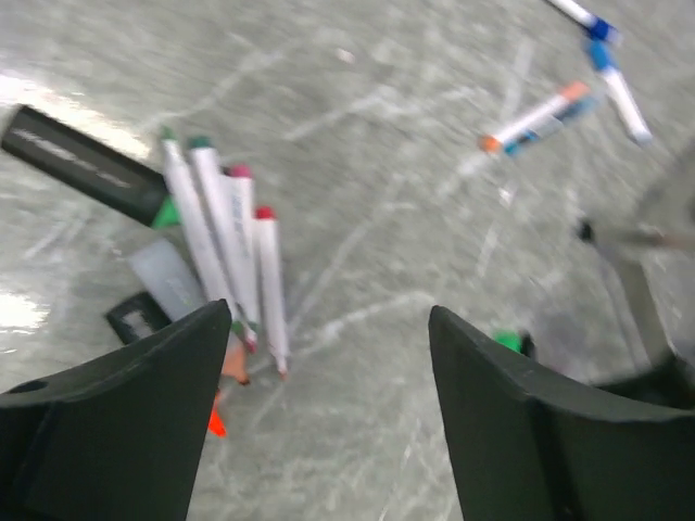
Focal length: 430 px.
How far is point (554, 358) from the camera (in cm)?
42.6
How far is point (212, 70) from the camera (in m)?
0.232
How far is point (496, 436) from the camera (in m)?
0.084
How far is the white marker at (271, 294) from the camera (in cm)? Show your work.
Actual span ≈ 10.6 cm
Edge pixels: (264, 207), (279, 373)
Apparent span = √((279 − 264)² + (373 − 207)²) = 167 px
Depth = focal length × actual span / apparent span = 430 × 10.6 / 167 = 27.3 cm
